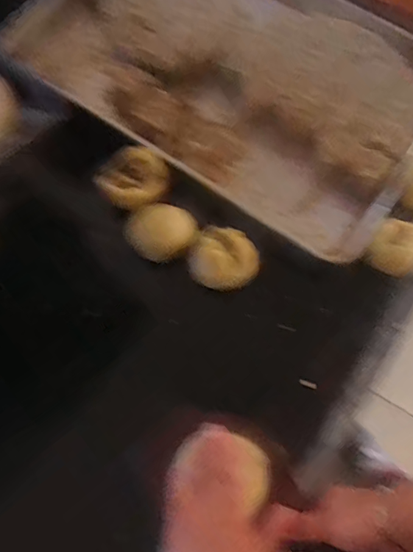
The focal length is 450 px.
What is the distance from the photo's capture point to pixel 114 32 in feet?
2.265

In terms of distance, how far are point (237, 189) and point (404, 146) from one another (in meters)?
0.242

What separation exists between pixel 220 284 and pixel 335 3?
0.504 meters

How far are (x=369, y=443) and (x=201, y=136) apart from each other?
0.913 meters

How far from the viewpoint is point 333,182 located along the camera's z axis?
2.084 ft

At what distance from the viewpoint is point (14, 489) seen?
28.77 inches

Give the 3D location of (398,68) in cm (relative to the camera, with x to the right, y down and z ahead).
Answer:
(28.7, -31.1, 65.9)

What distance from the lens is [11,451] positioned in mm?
748

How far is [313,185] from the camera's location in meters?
0.646

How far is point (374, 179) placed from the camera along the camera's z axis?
0.604 m

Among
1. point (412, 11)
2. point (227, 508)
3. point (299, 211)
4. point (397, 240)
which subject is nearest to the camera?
point (227, 508)

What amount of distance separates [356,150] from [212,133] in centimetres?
20.7

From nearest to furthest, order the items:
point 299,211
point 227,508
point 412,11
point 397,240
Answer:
point 227,508
point 397,240
point 299,211
point 412,11

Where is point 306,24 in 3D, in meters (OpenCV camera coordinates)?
(0.150, -0.380, 0.667)

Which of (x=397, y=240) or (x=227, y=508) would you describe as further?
(x=397, y=240)

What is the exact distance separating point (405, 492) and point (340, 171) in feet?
1.323

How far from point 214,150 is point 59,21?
332 millimetres

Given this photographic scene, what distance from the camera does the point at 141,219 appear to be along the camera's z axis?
0.599 metres

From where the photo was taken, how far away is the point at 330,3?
0.710 metres

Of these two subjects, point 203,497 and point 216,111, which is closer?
point 203,497

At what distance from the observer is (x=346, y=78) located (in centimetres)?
62.2

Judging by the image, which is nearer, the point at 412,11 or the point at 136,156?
the point at 136,156

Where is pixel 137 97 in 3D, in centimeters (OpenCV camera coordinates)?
(-9.8, -25.2, 63.3)
